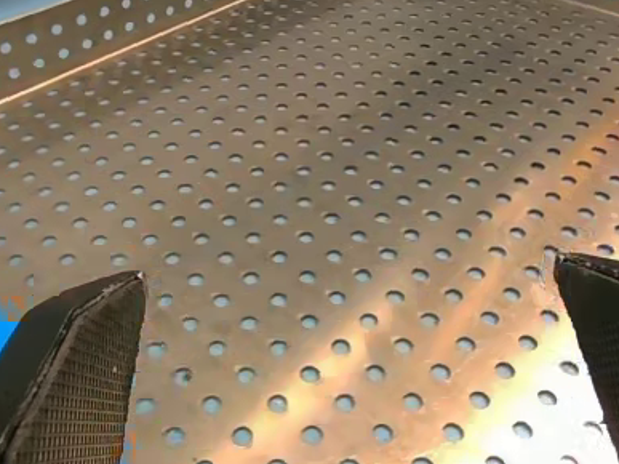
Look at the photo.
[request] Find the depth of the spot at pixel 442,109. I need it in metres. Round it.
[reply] 0.35 m
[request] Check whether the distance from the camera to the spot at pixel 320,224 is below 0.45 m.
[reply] yes
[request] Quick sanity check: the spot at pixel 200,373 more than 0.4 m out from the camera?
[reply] no
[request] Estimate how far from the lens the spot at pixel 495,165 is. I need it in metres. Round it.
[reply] 0.32 m
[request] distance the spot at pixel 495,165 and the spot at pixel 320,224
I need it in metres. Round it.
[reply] 0.10 m
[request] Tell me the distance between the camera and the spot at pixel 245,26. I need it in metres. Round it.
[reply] 0.42 m
